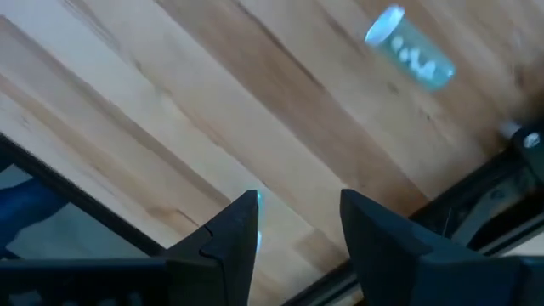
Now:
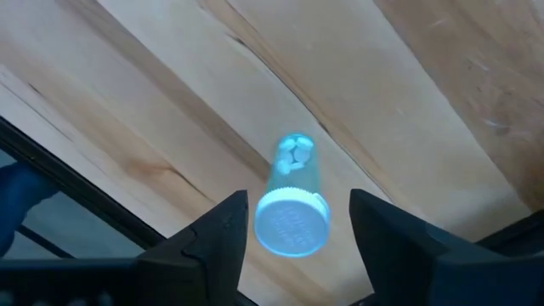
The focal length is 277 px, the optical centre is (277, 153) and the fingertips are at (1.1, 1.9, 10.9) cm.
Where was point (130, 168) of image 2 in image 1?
[153, 212]
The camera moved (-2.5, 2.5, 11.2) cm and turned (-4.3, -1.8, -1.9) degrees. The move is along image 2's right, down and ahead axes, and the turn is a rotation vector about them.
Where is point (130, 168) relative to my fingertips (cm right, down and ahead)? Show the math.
Match in image 1: (153, 212)
Lens distortion: small
Corrected for the turn = (153, 212) rotated by (4.3, 1.8, 1.9) degrees = (163, 186)
Disparity in x = 163 − 130 = 33 px
Pixels from centre = 163 − 277 = -114 px
Depth = (focal length × move right − pixels from centre × move ahead) / disparity = (277 × (-2.5) − (-114) × 11.2) / 33 = (-692.5 − (-1276.8)) / 33 = 584.3 / 33 = 17.7 cm
Right of the camera ≈ -9.5 cm
Down from the camera ≈ 1.0 cm
From the fingertips = (right, down, depth) − fingertips = (-9.5, 1.0, 17.7) − (1.1, 1.9, 10.9) = (-10.6, -0.9, 6.8) cm
Would closing now pinch that exact spot? no
